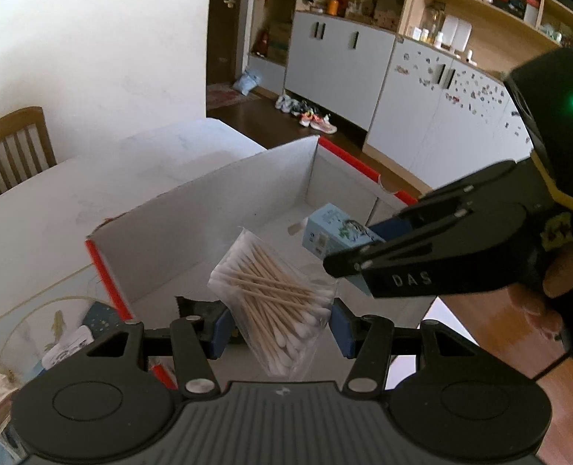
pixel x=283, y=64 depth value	7.3ft
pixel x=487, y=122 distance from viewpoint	3.9ft
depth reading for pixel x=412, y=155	5.6ft
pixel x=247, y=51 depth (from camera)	8.0ft
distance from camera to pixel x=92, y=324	0.8ft
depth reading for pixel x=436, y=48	4.1ft
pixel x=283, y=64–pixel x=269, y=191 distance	8.0ft
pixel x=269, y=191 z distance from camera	1.1ft
